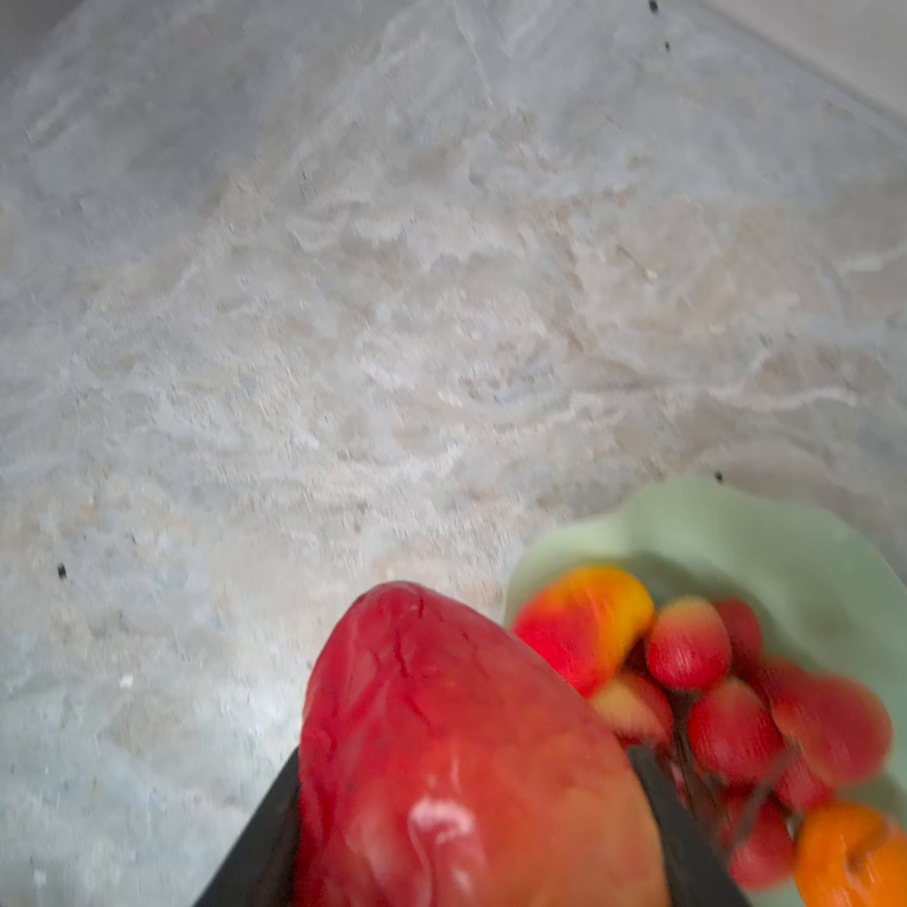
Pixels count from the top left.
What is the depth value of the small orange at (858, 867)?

Somewhere near 0.198 metres.

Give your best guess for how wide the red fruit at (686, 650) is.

It measures about 0.036 metres.

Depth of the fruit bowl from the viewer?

0.263 metres.

